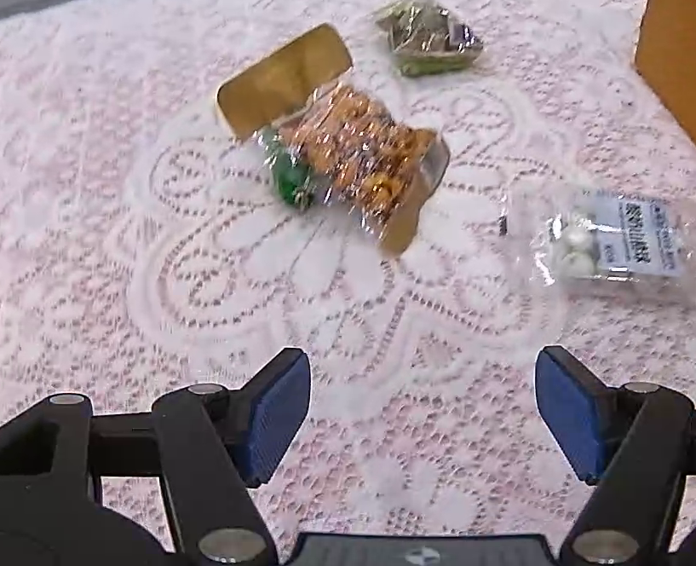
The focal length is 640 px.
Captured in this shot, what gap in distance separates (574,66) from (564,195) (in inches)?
5.13

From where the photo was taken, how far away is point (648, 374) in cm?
24.7

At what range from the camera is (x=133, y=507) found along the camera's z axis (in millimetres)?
220

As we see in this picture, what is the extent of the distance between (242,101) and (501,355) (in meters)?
0.16

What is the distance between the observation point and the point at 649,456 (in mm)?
78

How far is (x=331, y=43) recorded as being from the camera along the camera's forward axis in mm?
320

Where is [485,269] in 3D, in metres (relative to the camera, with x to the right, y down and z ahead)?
(0.062, -0.006, 0.286)

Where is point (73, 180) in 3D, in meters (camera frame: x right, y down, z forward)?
(-0.156, -0.054, 0.333)

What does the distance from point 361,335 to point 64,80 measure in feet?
0.95

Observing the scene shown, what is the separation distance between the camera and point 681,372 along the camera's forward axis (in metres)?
0.25

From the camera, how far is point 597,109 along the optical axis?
0.36 metres

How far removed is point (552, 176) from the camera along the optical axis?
32.4 centimetres

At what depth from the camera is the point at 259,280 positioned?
0.29 metres

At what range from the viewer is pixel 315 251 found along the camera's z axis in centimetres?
29.6

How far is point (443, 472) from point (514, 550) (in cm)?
17.1

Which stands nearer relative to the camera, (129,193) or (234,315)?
(234,315)

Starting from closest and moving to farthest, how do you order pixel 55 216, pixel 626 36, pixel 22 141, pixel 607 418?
pixel 607 418 → pixel 55 216 → pixel 22 141 → pixel 626 36

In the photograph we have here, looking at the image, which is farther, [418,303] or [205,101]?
[205,101]

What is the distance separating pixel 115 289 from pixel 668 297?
0.26 meters

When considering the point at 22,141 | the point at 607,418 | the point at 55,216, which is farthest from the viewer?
the point at 22,141

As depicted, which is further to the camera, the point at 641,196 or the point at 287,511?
the point at 641,196

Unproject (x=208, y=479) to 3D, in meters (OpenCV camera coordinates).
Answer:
(-0.019, 0.026, 0.080)

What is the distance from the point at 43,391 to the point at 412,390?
15.7 centimetres
